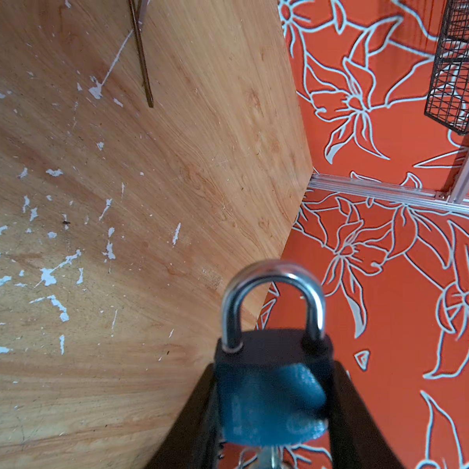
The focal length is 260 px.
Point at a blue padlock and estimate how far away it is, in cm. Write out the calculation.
Pixel: (274, 365)
Opposite edges: (273, 260), (273, 445)
Apparent size = 445 - 260 = 185 px
True size ~ 5.7 cm
Depth = focal length * true size / apparent size = 260 * 5.7 / 185 = 8.0 cm
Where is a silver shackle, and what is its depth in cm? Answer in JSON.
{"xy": [266, 271], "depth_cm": 7.4}
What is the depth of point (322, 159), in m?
0.804
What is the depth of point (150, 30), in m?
0.269
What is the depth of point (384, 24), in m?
0.456
